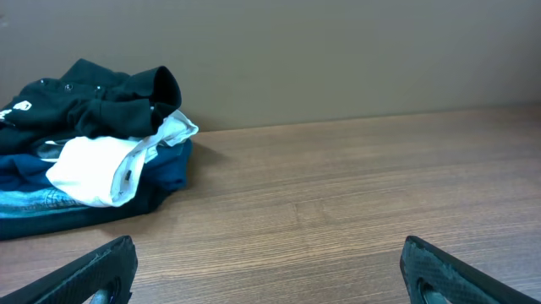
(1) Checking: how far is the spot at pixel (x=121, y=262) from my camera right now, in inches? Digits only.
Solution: 3.4
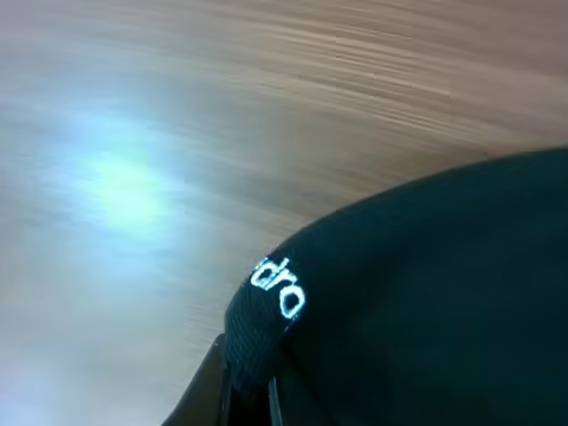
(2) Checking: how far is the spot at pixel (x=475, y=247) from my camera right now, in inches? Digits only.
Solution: 6.5
